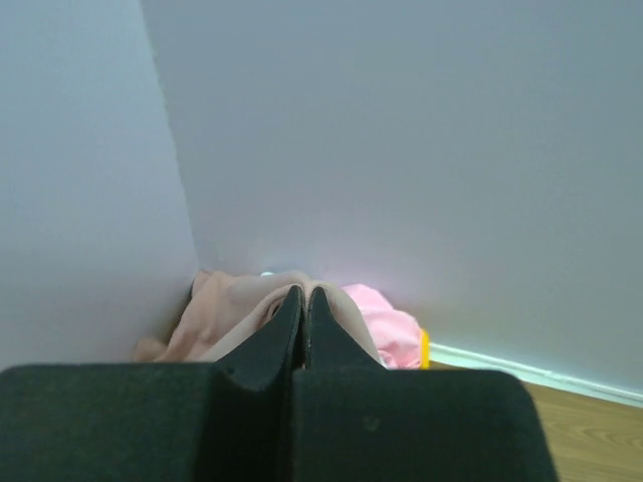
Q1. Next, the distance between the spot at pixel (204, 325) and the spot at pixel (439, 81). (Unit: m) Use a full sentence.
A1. The vector from the spot at pixel (204, 325) to the spot at pixel (439, 81) has a length of 0.433m.

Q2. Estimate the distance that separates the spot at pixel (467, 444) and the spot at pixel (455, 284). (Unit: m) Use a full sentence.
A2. Measured in 3D, the distance from the spot at pixel (467, 444) to the spot at pixel (455, 284) is 0.579m.

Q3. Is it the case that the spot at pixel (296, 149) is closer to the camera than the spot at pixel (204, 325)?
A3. yep

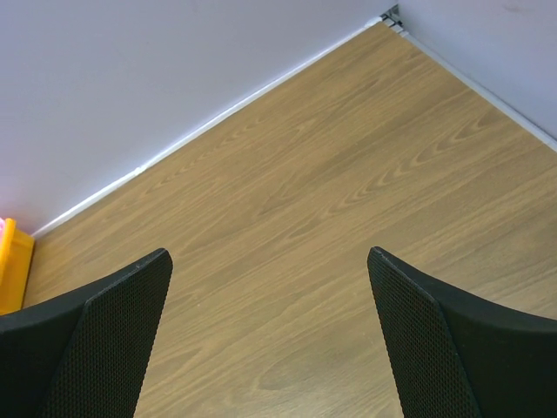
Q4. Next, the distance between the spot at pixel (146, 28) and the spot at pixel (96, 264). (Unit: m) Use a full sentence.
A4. The vector from the spot at pixel (146, 28) to the spot at pixel (96, 264) has a length of 0.381m.

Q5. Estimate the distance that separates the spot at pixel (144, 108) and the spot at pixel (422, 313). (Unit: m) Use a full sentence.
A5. Measured in 3D, the distance from the spot at pixel (144, 108) to the spot at pixel (422, 313) is 0.610m.

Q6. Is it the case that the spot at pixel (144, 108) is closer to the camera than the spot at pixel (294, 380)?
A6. nope

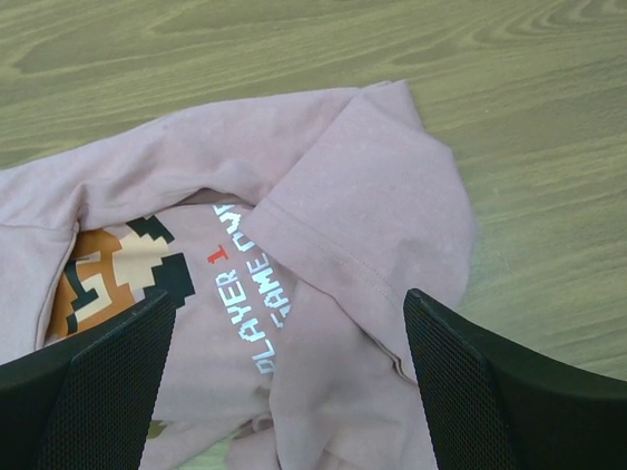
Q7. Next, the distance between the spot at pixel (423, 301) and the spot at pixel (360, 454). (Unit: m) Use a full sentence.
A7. The vector from the spot at pixel (423, 301) to the spot at pixel (360, 454) has a length of 0.157m.

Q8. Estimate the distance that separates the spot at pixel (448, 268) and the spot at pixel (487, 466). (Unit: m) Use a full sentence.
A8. Measured in 3D, the distance from the spot at pixel (448, 268) to the spot at pixel (487, 466) is 0.153m.

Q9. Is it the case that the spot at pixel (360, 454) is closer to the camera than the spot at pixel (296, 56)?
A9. yep

